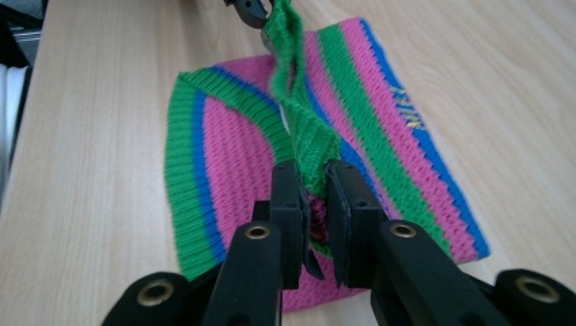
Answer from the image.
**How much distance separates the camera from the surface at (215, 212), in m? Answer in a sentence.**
Along the camera's viewing axis, the surface at (215, 212) is 0.159 m out.

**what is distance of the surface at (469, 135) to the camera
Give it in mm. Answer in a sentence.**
The distance from the camera to the surface at (469, 135) is 196 mm.

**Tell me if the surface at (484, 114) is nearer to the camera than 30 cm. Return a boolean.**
true

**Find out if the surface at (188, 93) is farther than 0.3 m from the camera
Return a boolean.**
false

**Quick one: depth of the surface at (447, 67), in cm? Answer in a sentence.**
Seen from the camera, the surface at (447, 67) lies at a depth of 22.6 cm.

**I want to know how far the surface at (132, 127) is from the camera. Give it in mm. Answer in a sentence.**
Relative to the camera, the surface at (132, 127) sits at a depth of 187 mm.

